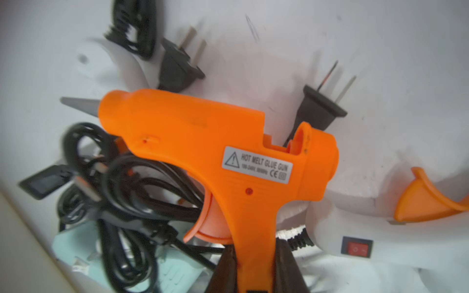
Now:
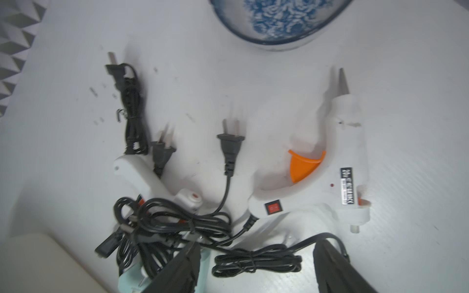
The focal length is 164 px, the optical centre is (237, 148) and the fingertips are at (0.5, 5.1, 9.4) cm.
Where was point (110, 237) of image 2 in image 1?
[48, 171]
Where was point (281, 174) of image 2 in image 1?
[369, 193]
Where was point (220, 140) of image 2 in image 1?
[304, 97]
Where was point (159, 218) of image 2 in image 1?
[149, 190]
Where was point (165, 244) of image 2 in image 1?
[149, 237]
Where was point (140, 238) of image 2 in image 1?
[106, 216]
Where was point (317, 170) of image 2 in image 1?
[454, 219]
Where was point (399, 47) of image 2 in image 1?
out of view
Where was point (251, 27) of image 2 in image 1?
out of view
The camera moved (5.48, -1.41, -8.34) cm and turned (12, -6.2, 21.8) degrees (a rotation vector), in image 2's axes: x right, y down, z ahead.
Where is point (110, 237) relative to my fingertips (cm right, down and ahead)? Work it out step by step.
Same point in image 1: (48, 171)
Lens distortion: small, but non-square pixels can throw off triangulation
Estimated depth ≈ 21.1 cm
Right of the camera ≈ -16.4 cm
Down from the camera ≈ 10.6 cm
Offset = (right, down, depth) - fingertips = (-16.4, 10.6, 21.1) - (0.5, 5.1, 9.4) = (-16.9, 5.5, 11.7) cm
Would closing now pinch that exact spot? no
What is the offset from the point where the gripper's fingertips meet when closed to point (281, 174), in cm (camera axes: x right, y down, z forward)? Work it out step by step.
Same point in image 1: (369, 193)
Lens distortion: small
With the camera's turn undone = (369, 193) rotated by (-12, 6.2, -21.8) degrees = (425, 172)
Shift in x = 425 - 281 = 144 px
Pixels from centre = 425 - 237 = 188 px
Depth = (focal length * move right - pixels from centre * move ahead) / shift = (164 * 5.48 - 188 * (-8.34)) / 144 = (898.72 - (-1567.92)) / 144 = 2466.64 / 144 = 17.1 cm
Right of the camera ≈ 4.7 cm
Down from the camera ≈ 2.5 cm
Offset = (right, down, depth) - fingertips = (4.7, 2.5, 17.1) - (0.5, 5.1, 9.4) = (4.2, -2.6, 7.7) cm
Would closing now pinch that exact spot? no
